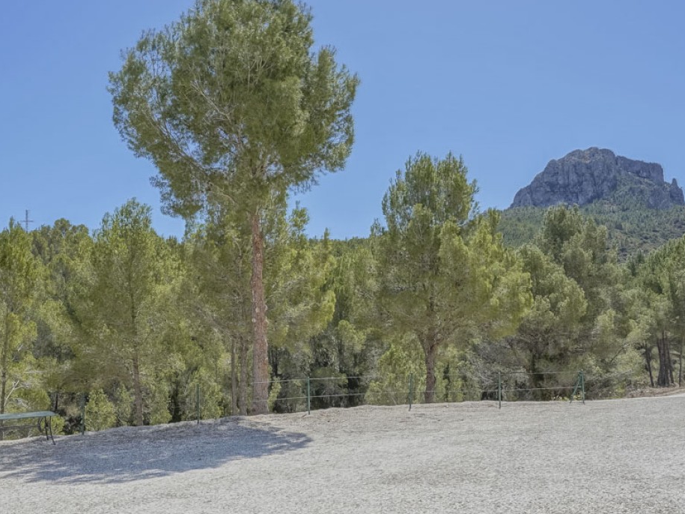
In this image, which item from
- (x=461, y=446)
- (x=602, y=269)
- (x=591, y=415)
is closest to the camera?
(x=461, y=446)

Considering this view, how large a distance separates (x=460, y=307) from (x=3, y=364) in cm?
1377

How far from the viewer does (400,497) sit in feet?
20.8

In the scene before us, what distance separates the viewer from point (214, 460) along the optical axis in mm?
9181

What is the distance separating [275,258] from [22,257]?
25.6ft

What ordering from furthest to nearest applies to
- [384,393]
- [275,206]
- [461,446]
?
[384,393], [275,206], [461,446]

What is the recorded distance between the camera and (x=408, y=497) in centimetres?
631

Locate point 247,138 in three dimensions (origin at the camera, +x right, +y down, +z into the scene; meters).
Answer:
(-2.11, -2.50, 14.37)

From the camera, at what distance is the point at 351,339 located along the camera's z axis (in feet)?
83.1

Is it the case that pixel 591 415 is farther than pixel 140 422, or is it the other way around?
pixel 140 422

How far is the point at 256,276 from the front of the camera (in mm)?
14404

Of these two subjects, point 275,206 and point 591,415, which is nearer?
point 591,415

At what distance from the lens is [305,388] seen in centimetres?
2347

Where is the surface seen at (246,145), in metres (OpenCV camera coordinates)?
(-2.15, -2.38, 14.53)

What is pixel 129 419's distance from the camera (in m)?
24.1

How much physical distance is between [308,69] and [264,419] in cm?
778

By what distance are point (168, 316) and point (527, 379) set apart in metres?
14.1

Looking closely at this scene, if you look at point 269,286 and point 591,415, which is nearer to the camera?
point 591,415

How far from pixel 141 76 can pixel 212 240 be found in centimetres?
493

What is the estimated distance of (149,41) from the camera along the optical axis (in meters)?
14.5

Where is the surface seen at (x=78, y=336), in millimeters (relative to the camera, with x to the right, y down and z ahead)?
(-8274, 2503, 19637)

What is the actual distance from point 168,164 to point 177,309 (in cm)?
564

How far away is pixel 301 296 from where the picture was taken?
59.2 feet
